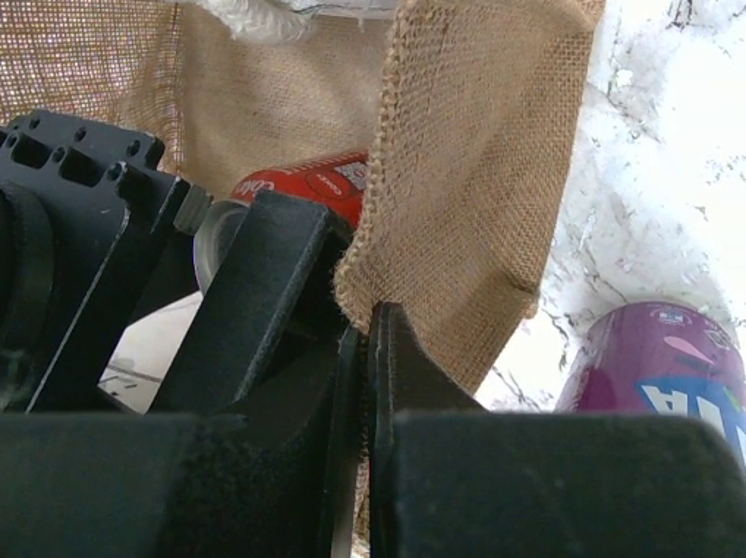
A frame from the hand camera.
Input: Side offset from my fingertips to the canvas bag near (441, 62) (millimetres)? Roughly is fine. Just the number. Positive means right.
Output: 17
Input: Quick check: fingertips to the canvas bag, along the approach axis, how far (millimetres)? Roughly is fine. Just the number.
Output: 32
